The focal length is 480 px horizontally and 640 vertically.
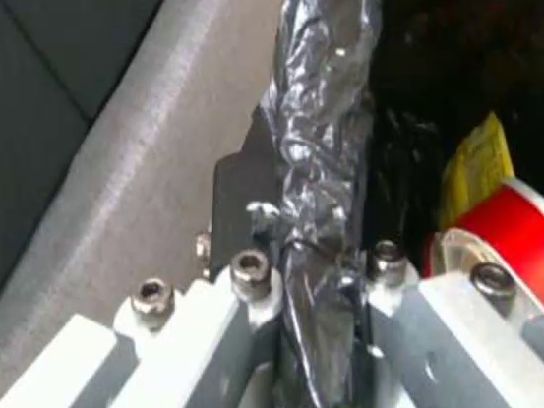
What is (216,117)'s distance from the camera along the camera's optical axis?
40.3 centimetres

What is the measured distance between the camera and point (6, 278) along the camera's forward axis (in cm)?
29.4

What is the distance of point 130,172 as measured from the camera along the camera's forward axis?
1.067 ft

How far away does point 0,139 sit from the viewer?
0.27 meters

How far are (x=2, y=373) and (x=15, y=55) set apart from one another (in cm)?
15.1

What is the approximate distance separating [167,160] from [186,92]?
41mm

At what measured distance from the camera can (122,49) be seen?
1.105 ft

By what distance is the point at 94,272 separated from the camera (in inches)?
12.81

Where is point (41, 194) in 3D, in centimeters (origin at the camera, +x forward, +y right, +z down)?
(30.3, -15.2, -0.4)

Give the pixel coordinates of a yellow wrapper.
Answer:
(477,163)

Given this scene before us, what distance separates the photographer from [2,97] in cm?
26.3

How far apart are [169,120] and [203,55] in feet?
0.17

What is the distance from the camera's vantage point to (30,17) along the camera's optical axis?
0.872ft

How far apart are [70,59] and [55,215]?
0.08m

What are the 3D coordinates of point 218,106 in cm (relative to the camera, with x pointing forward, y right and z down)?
(40.2, -4.5, -6.2)
